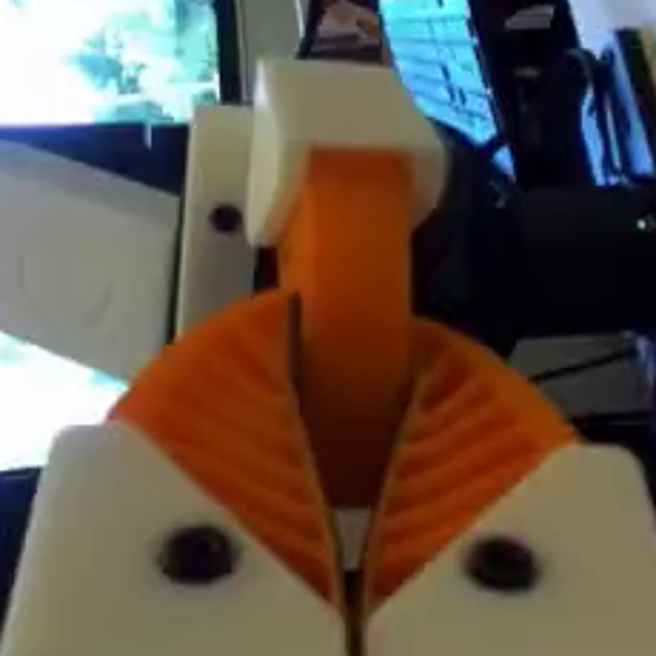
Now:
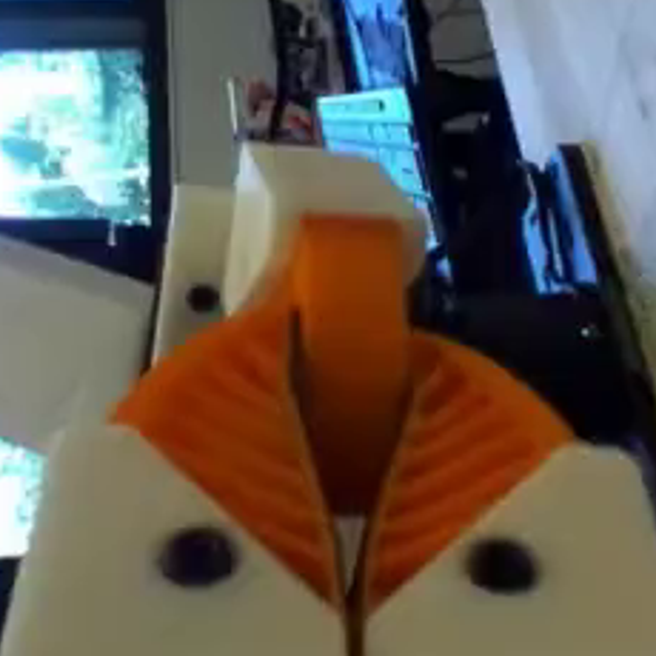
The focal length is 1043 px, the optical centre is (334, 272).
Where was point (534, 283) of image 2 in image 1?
[592, 175]
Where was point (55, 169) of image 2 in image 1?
[131, 85]
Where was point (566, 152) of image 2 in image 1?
[622, 37]
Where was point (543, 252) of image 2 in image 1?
[600, 143]
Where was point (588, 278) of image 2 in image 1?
[645, 168]
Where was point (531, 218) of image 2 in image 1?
[588, 108]
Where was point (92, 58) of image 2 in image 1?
out of view
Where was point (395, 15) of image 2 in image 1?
out of view
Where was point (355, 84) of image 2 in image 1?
out of view
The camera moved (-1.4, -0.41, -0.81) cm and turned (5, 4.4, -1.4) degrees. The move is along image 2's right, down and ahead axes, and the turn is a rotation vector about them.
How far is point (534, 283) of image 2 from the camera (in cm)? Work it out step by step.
Match in image 1: (592, 175)
Lens distortion: small
With the camera's turn undone = (592, 175) rotated by (-5, -4.4, 1.4) degrees = (509, 272)
Shift in x = 509 - 534 = -25 px
Pixels from centre = 509 - 334 = 175 px
Depth = (focal length * move right - pixels from centre * move ahead) / shift = (1043 * (-1.4) - 175 * (-0.81)) / (-25) = (-1460.2 - (-141.75)) / (-25) = -1318.45 / (-25) = 52.7 cm
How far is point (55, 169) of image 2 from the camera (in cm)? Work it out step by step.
Match in image 1: (131, 85)
Lens distortion: small
With the camera's turn undone = (131, 85) rotated by (-5, -4.4, 1.4) degrees = (53, 169)
Shift in x = 53 - 55 = -2 px, too small to triangulate
Depth: about 320.4 cm
